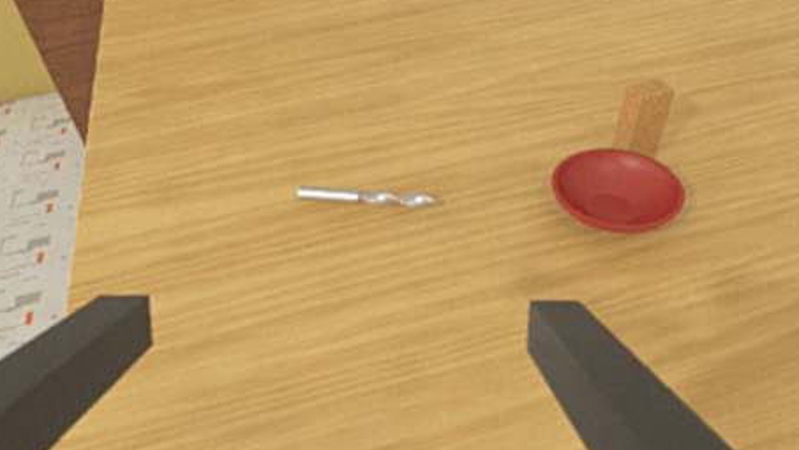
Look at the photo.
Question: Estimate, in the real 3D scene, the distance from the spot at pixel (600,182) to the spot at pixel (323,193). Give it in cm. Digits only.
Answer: 19.9

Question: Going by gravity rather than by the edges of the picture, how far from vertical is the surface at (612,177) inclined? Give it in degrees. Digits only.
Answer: 54

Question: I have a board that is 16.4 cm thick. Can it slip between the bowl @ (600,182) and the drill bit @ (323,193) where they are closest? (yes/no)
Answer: No.

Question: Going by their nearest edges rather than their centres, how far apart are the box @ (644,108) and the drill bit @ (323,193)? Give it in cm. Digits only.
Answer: 14.1

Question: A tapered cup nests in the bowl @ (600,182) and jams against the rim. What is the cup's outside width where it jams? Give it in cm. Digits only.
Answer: 7.8

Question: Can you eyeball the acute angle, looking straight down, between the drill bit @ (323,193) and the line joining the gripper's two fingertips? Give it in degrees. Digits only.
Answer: 10

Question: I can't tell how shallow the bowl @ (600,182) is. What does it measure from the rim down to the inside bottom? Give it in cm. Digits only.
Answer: 2.1

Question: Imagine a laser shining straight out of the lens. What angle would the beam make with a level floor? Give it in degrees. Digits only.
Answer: 42

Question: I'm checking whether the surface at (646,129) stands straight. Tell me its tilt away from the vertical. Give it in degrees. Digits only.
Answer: 0

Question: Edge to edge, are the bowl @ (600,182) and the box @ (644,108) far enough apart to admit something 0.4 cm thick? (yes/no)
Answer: Yes.

